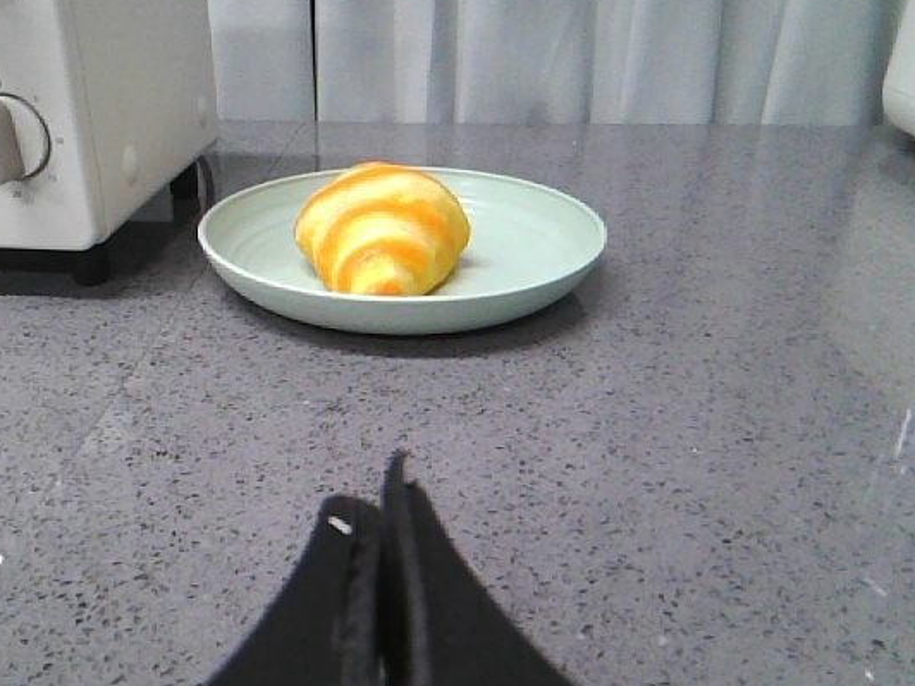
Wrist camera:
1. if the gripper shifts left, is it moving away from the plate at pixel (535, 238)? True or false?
True
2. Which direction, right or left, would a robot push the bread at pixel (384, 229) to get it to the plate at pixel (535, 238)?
Right
